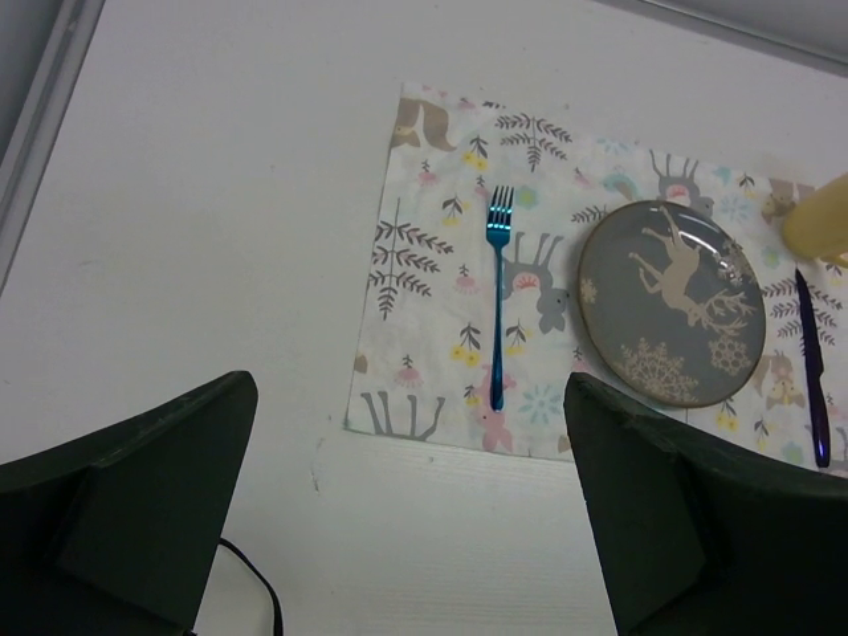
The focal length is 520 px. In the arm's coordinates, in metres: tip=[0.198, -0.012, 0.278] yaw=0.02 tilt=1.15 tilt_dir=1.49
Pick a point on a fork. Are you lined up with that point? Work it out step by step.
Fork: pixel (498, 298)
Spot straight below the gripper: (343, 431)
Error right in the image: about 0.137 m
Error up in the image: about 0.121 m
Image right, in the arm's axes = (cos(yaw), sin(yaw)) = (cos(0.02), sin(0.02)) = (1.000, 0.020)
Image up, in the arm's axes = (-sin(yaw), cos(yaw)) = (-0.020, 1.000)
Move = error right * image right + error up * image up = 0.137 * (1.000, 0.020) + 0.121 * (-0.020, 1.000) = (0.135, 0.124) m
Target = tip + move = (0.198, -0.012) + (0.135, 0.124) = (0.333, 0.112) m
Length of the move = sqrt(0.135^2 + 0.124^2) = 0.183 m
Lined up (within 0.02 m)? 0.183 >= 0.02, so no
